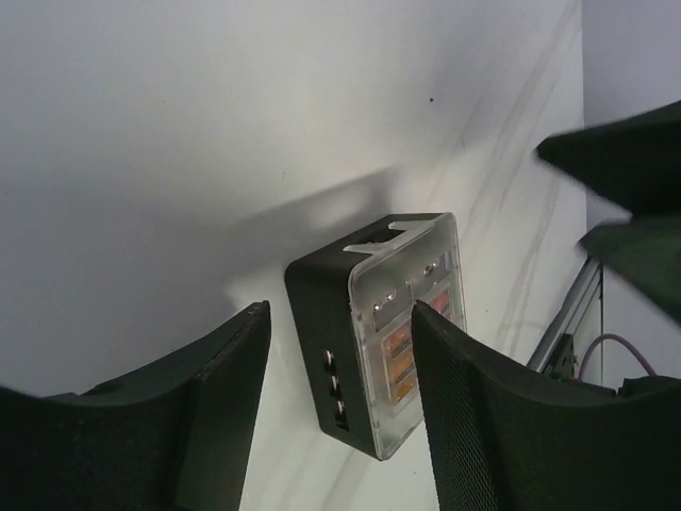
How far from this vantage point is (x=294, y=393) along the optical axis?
0.177 metres

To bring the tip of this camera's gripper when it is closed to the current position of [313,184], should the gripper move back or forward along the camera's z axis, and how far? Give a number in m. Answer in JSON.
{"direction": "forward", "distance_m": 0.027}

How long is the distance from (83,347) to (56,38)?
8.1 centimetres

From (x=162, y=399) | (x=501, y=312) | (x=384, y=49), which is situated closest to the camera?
(x=162, y=399)

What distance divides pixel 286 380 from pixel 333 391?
0.020m

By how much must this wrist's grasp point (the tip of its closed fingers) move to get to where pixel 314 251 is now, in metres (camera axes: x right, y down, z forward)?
(-0.008, -0.018, 0.028)

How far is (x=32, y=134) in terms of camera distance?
10.3 centimetres

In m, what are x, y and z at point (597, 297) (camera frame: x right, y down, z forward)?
(0.400, 0.072, 0.670)

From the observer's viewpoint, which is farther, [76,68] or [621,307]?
[621,307]

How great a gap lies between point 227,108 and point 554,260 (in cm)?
44.0

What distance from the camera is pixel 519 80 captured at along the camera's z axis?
14.03 inches

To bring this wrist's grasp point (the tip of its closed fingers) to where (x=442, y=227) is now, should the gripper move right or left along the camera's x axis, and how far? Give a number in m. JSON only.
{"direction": "right", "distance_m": 0.049}

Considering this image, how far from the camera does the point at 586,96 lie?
534 mm

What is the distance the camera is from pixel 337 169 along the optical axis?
7.41 inches

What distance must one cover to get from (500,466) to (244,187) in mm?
119

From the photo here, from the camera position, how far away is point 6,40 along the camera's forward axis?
9.8 centimetres

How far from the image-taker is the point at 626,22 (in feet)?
1.597

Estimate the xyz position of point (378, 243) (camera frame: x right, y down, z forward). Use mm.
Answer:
(13, -4, 172)

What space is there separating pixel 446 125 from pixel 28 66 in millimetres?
216

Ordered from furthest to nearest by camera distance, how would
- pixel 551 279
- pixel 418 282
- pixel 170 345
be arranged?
pixel 551 279 → pixel 418 282 → pixel 170 345

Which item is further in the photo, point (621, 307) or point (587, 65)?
point (621, 307)

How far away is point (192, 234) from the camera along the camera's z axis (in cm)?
13.7

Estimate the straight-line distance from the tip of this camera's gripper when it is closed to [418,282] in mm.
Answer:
46

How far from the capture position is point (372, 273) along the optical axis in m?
0.153

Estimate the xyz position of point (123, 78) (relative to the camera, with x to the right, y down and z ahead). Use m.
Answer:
(-0.064, -0.050, 0.118)

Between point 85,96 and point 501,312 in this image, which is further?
point 501,312
